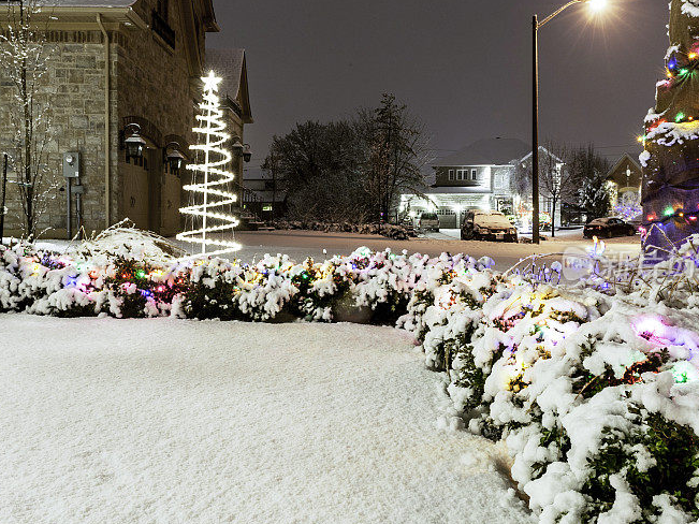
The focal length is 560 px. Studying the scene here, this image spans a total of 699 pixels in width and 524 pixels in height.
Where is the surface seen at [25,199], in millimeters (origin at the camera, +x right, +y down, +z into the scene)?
(-7723, -1499, 13681)

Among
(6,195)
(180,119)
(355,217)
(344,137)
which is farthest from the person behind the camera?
(344,137)

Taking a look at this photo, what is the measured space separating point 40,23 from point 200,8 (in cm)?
1029

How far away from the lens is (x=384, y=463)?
2.71m

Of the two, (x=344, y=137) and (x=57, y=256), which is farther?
(x=344, y=137)

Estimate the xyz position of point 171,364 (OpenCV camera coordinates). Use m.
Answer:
(-1.40, 0.81, 4.46)

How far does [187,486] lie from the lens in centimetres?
248

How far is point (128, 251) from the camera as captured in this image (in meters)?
7.74

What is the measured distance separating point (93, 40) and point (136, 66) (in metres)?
1.59

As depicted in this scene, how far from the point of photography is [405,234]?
2483 centimetres

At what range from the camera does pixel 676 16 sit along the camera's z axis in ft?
25.7

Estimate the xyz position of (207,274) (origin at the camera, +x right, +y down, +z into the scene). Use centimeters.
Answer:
(-164, 14, 658)

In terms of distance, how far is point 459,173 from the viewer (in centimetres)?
5828

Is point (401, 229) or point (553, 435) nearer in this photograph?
point (553, 435)

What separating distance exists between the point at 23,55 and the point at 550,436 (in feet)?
46.2

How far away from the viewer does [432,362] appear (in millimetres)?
4371

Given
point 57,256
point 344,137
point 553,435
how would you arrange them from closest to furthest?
point 553,435 → point 57,256 → point 344,137

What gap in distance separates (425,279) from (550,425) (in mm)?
3556

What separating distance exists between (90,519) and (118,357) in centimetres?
261

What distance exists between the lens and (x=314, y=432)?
121 inches

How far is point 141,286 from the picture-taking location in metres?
6.63

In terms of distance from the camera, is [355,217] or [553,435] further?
[355,217]

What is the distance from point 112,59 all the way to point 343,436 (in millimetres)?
15747
